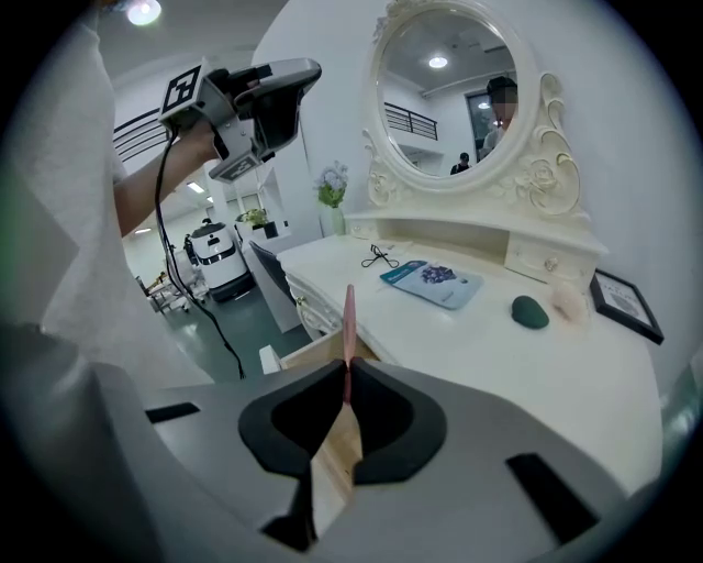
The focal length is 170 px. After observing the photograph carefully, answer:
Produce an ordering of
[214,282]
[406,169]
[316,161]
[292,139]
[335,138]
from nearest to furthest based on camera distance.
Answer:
[292,139], [406,169], [335,138], [316,161], [214,282]

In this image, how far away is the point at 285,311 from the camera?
1.244 metres

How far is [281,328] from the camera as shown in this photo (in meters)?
1.302

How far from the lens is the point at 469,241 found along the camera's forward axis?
392 mm

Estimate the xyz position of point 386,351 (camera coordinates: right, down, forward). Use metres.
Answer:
(0.037, 0.078, 0.169)

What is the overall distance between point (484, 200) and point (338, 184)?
0.488 m

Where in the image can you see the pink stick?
(350, 318)

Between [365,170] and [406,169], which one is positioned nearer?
[406,169]

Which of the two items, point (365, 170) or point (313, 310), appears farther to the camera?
point (365, 170)

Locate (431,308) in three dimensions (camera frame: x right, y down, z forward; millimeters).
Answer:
(108, 40, 212)

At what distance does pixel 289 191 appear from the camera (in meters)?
1.055

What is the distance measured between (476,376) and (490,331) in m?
0.066

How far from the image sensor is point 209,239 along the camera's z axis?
72.15 inches

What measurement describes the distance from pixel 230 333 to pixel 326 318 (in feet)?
5.600

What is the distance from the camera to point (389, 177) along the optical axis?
53.4cm

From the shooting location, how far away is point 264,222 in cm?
127.5

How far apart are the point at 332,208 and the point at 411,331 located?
66.8 centimetres

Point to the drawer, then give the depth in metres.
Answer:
(314,350), 0.267 metres

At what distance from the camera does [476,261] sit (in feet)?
1.030
